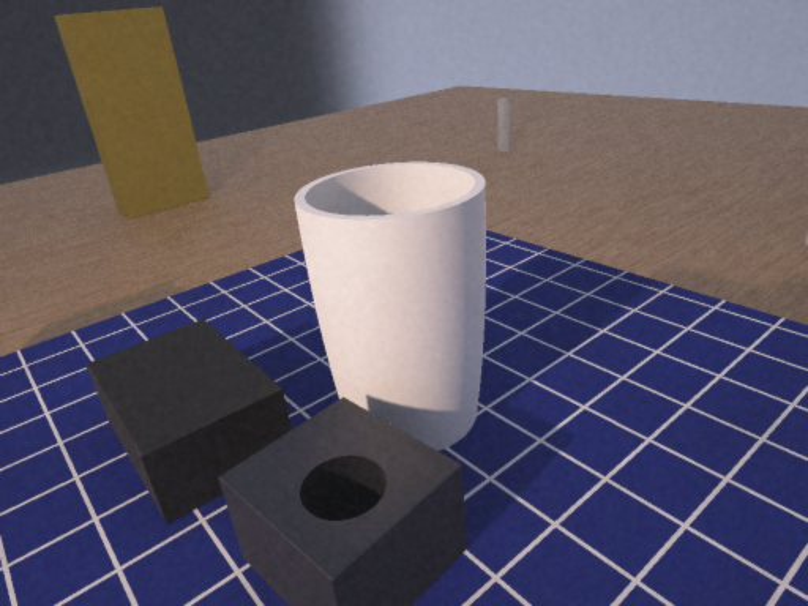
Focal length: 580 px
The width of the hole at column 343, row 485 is 3 centimetres.
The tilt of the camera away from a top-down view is 62 degrees.
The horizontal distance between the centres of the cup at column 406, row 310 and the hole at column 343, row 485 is 10 centimetres.
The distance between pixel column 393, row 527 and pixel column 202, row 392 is 13 centimetres.
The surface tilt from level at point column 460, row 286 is 88 degrees.
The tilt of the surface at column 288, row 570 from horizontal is 90 degrees.
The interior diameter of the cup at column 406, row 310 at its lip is 8 centimetres.
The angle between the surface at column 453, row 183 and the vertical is 0 degrees.
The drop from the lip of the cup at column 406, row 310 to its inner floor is 12 centimetres.
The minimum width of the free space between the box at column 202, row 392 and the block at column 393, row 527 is 3 centimetres.
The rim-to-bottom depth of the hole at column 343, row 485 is 3 centimetres.
